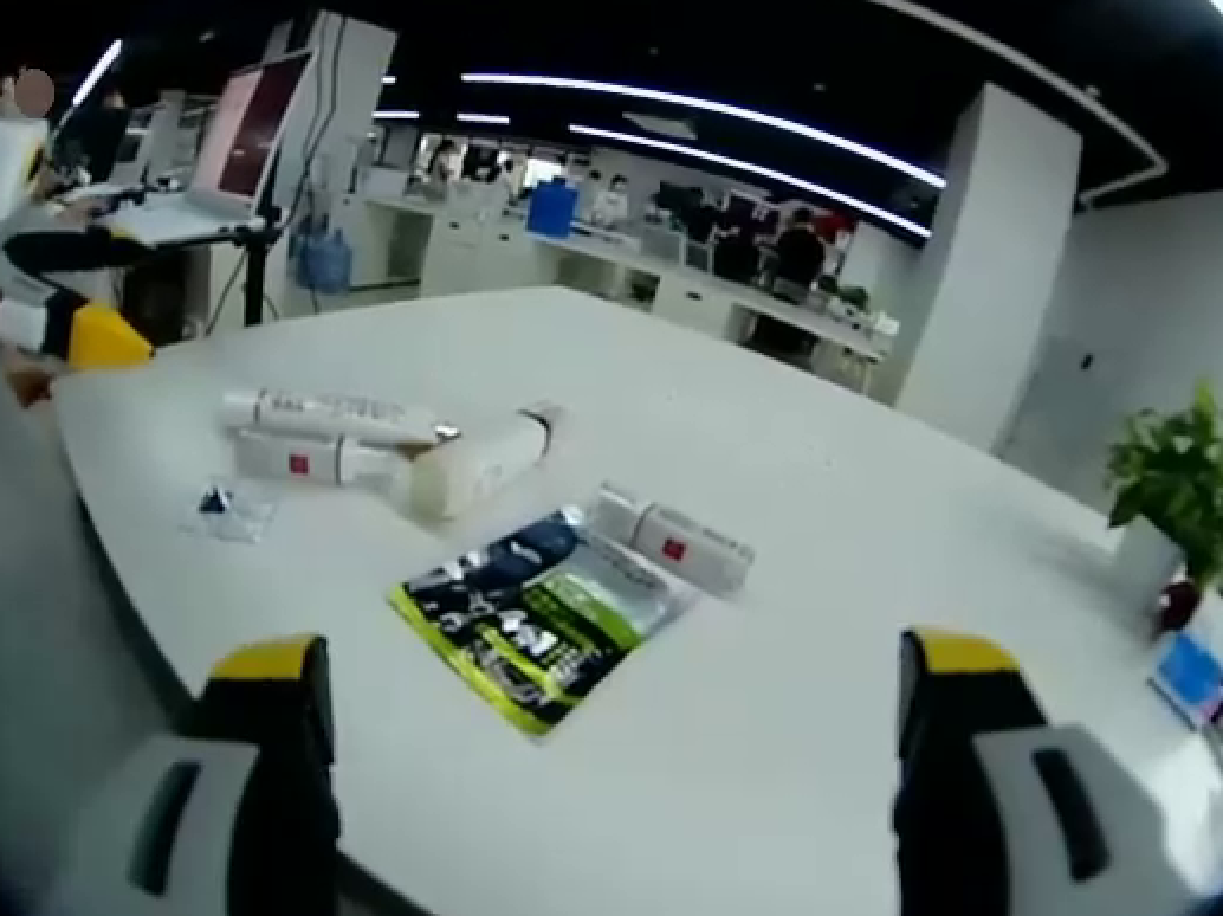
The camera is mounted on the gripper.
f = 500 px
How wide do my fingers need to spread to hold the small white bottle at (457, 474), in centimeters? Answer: It measures about 4.3 centimeters.
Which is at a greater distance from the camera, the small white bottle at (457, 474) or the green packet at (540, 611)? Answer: That's the small white bottle.
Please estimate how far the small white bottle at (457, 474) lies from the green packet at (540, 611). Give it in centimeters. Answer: Roughly 10.8 centimeters in a straight line.
